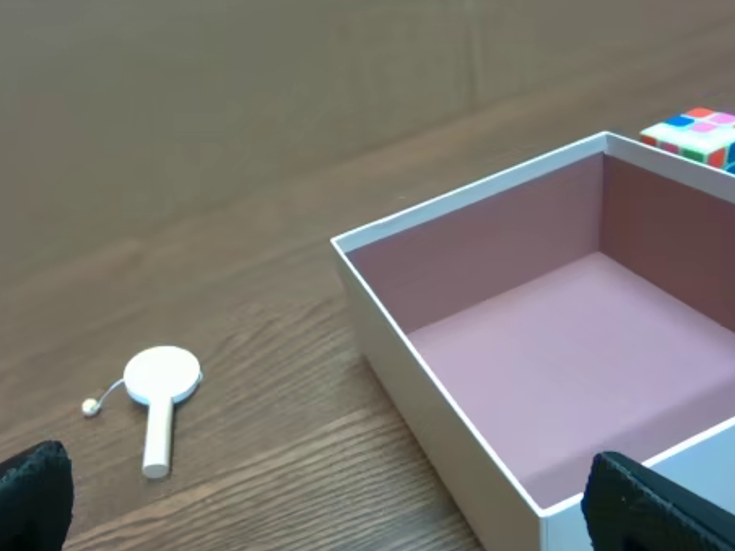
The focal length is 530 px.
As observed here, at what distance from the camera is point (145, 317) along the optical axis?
439mm

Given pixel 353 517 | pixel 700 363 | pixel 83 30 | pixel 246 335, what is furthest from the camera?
pixel 83 30

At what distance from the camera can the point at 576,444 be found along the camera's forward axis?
0.266m

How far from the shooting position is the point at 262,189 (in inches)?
23.57

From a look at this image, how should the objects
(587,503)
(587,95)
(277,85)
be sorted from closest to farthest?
(587,503), (277,85), (587,95)

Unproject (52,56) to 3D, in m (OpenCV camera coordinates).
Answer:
(-0.290, -0.203, 0.467)

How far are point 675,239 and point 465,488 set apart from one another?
205mm

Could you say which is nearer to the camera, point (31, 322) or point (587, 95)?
point (31, 322)

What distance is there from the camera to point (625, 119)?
0.543 meters

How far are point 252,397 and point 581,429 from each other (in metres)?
0.194

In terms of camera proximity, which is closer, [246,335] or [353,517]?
[353,517]

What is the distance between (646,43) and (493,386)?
1.929ft

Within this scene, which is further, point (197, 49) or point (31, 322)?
point (197, 49)

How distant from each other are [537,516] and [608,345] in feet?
0.602

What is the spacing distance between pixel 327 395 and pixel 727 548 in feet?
0.895

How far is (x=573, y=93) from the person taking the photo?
0.627 m

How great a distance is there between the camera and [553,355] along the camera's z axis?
1.035 ft

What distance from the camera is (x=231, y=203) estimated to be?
23.06 inches

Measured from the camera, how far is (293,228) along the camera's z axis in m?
0.509

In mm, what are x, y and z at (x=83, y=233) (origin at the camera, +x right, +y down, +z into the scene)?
(-308, -46, 553)

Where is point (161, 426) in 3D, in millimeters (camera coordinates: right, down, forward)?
(-125, 92, 310)

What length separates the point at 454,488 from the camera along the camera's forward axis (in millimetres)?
241

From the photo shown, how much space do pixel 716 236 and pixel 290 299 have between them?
28.0 centimetres
